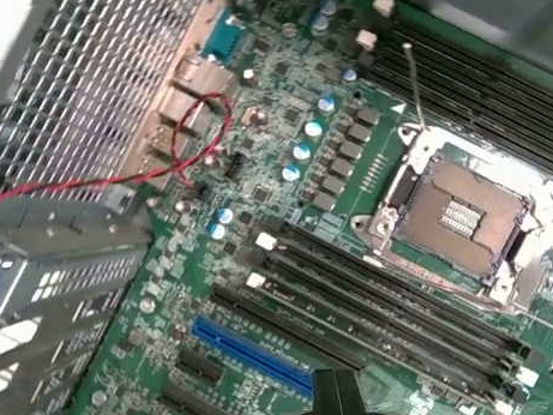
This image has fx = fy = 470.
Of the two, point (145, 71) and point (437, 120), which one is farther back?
point (437, 120)

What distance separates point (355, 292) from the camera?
about 252 mm

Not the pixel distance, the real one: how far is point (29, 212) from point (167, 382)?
about 130 mm

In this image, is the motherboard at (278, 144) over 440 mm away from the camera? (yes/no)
no

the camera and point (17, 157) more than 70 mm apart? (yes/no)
yes

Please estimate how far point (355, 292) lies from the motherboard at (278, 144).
about 90 mm

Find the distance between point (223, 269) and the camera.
about 261 mm

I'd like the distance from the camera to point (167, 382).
about 263 mm

